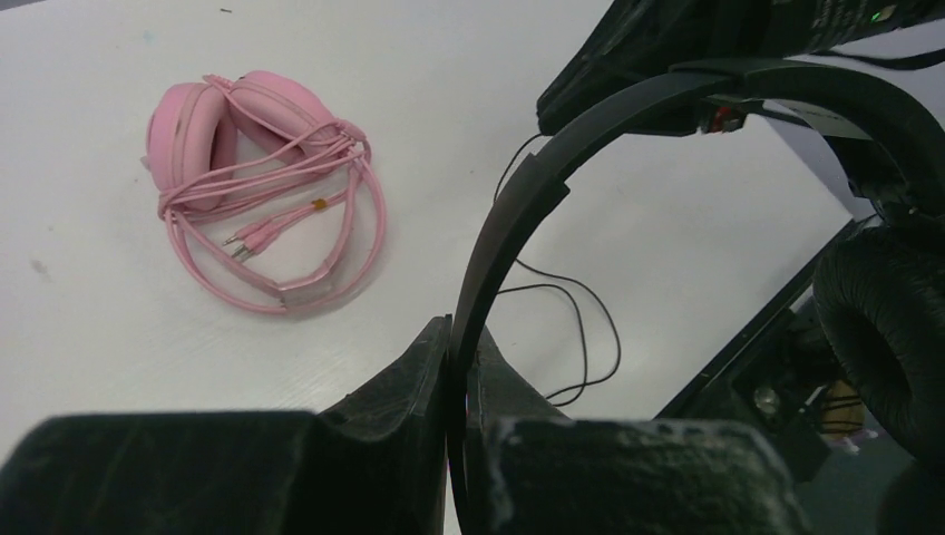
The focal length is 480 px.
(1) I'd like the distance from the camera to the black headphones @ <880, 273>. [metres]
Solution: It's 0.122 m away.
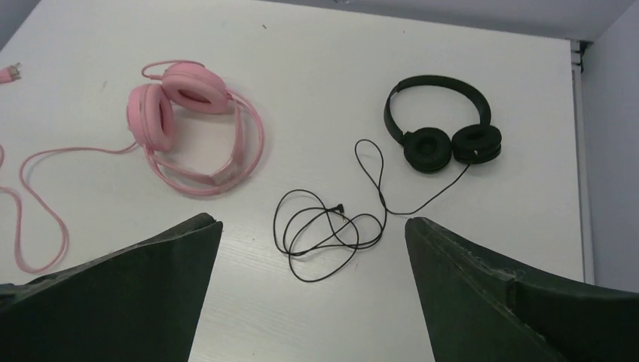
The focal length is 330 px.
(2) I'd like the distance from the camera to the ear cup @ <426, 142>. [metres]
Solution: It's 0.494 m away.
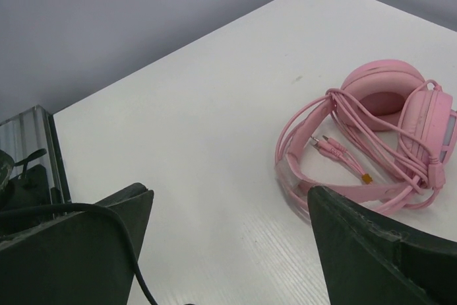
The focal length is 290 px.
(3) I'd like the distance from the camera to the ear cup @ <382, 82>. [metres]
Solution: It's 0.331 m away.
